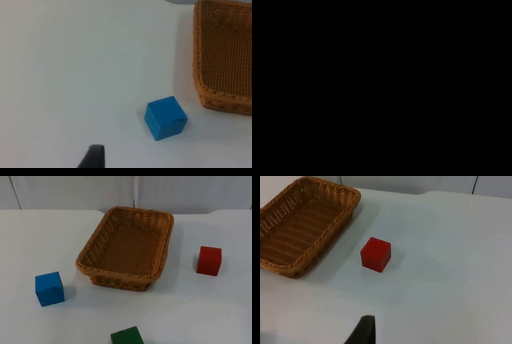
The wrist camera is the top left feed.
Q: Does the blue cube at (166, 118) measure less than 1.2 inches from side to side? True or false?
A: false
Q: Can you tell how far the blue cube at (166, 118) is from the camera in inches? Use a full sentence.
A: The blue cube at (166, 118) appears at a camera distance of 17.4 inches.
